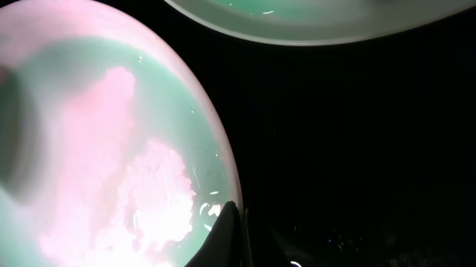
Query: How far laterally do the gripper fingers have to travel to be aligned with the wet plate @ (286,22)?
Result: Right: 2.1 cm.
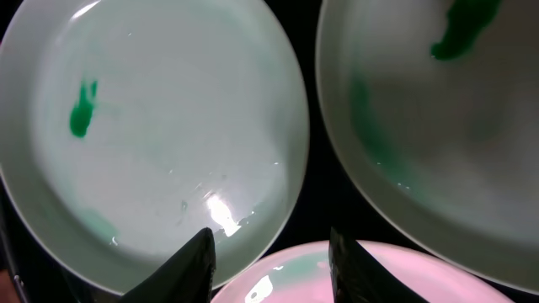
Query: How far laterally do the gripper fingers have to travel to be aligned with the mint-tinted white round plate @ (154,118)?
Result: Left: 6.6 cm.
